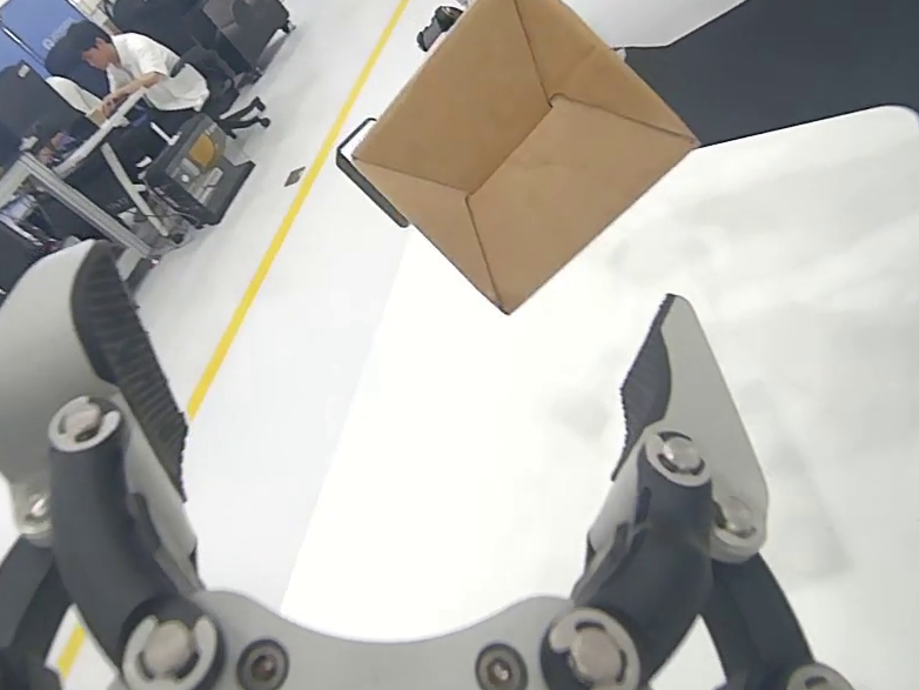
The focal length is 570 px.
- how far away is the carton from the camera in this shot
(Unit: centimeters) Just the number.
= 19.5
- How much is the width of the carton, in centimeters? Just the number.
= 8.5
